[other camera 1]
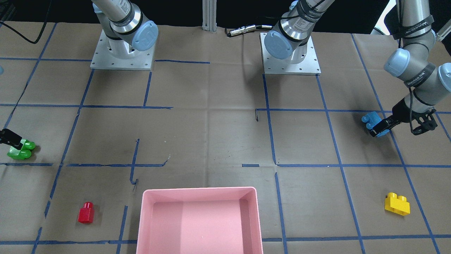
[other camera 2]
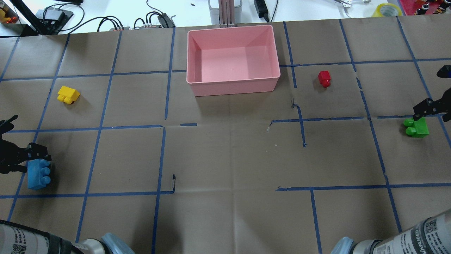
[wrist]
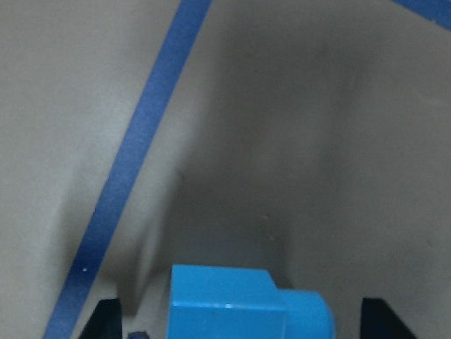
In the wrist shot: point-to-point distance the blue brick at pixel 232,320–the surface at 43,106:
9.9 cm
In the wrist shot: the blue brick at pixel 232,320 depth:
12.9 cm
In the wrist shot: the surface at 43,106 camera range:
14.3 cm
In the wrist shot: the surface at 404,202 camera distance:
16.3 cm
